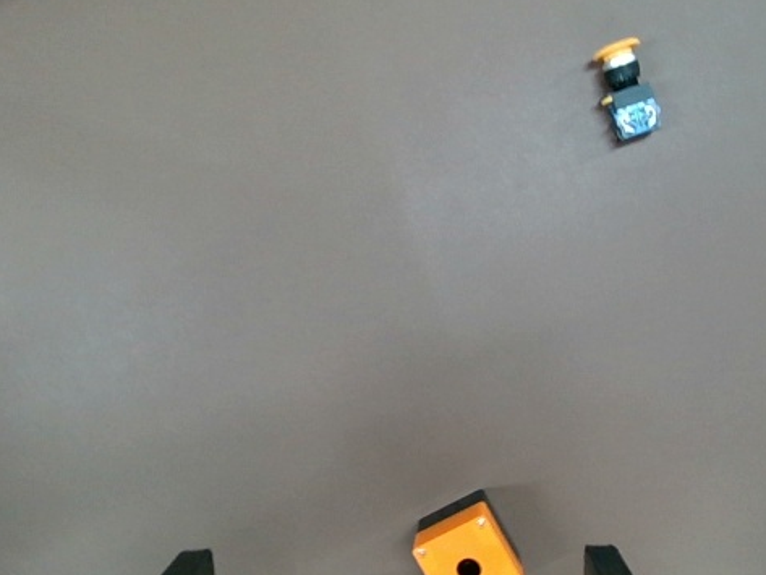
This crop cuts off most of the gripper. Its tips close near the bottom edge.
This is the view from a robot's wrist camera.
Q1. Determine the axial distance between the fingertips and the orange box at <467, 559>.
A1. 0.365 metres

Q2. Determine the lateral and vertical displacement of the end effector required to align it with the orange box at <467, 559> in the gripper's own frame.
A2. 0.037 metres right; 0.184 metres down

